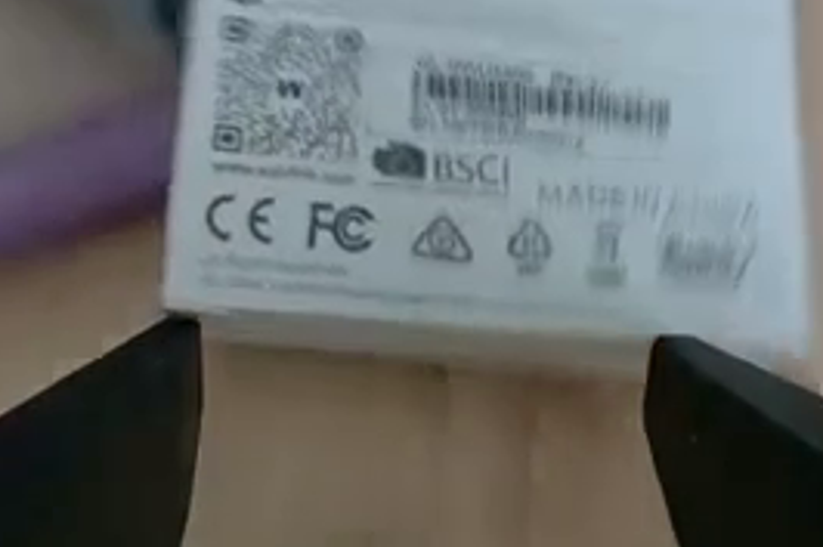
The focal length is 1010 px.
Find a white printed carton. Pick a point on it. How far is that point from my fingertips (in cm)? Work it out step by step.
Where the fingertips would meet: pixel (427, 382), depth ≈ 11.0 cm
White printed carton: pixel (496, 13), depth ≈ 11.8 cm
Forward = object depth - fingertip depth = 11.8 - 11.0 = 0.8 cm
Right of the fingertips ≈ 0.9 cm
Down from the fingertips ≈ -4.2 cm
Total distance = √(forward² + right² + down²) = √(0.8² + 0.9² + (-4.2)²) = 4.4 cm
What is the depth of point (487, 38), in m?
0.12
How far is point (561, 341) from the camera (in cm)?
11.3
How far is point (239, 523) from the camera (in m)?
0.13
